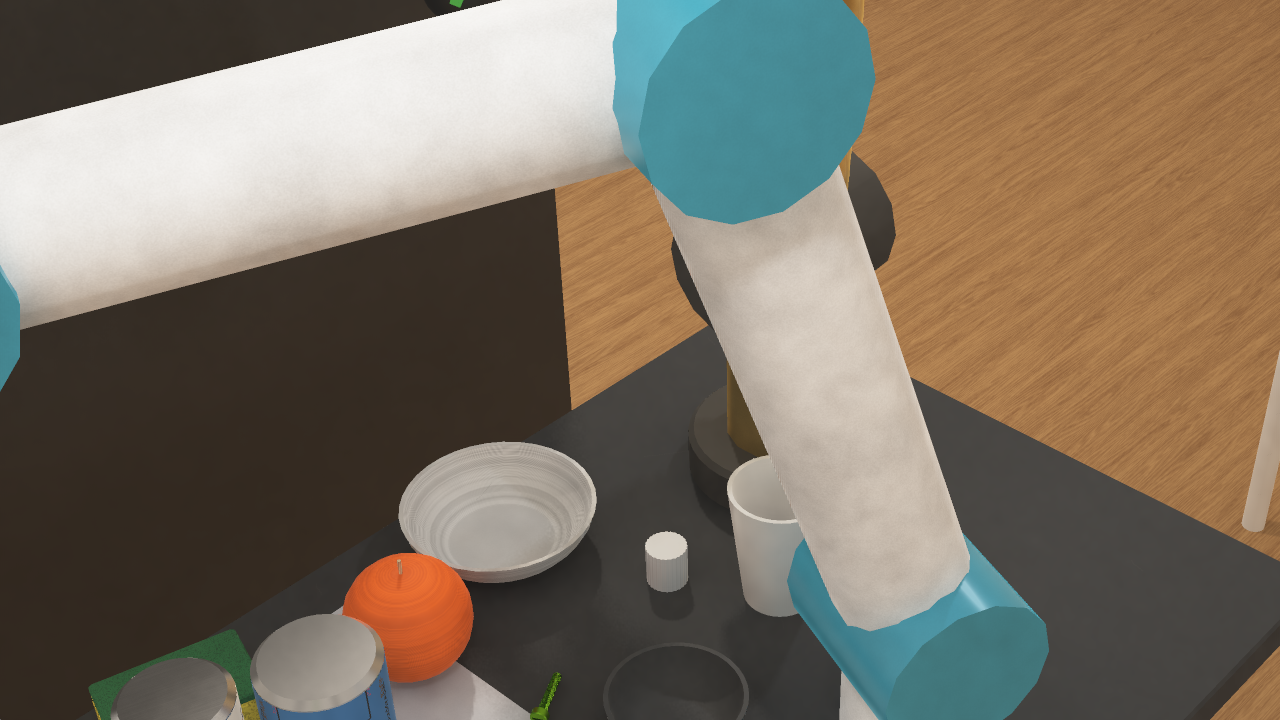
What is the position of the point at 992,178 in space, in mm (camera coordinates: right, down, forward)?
(601, -310, 2947)

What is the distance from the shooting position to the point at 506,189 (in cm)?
60.9

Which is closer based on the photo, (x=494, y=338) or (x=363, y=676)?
(x=363, y=676)

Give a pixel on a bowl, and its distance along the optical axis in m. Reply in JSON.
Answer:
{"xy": [498, 510], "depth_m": 1.213}

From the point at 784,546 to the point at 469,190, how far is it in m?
0.527

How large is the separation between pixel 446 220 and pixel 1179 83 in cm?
210.5

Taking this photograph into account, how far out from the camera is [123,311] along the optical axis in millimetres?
1288

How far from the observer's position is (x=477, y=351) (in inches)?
62.61

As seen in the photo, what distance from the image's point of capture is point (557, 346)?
5.482ft

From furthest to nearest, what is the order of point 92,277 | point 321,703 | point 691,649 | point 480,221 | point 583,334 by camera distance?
1. point 583,334
2. point 480,221
3. point 691,649
4. point 321,703
5. point 92,277

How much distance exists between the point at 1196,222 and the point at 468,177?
2.418 meters

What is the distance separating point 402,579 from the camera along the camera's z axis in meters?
1.054

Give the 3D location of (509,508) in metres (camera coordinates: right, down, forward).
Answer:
(-0.092, 0.104, 1.214)

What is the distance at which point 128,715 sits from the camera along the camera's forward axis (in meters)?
0.908

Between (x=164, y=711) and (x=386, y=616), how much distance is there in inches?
6.57

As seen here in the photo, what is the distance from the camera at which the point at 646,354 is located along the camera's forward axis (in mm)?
2570

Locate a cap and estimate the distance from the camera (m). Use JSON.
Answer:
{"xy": [666, 561], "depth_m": 1.129}

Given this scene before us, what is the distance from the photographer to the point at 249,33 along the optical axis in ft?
4.165

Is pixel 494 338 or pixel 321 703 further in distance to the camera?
pixel 494 338
